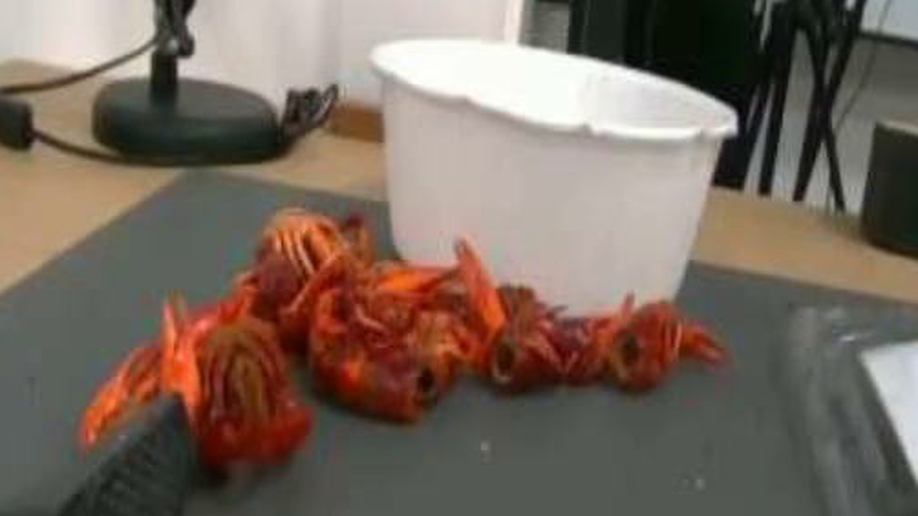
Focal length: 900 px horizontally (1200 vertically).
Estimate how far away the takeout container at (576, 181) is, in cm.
50.1
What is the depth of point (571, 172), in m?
0.459
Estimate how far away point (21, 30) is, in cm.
86.4
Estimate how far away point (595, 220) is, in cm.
47.1
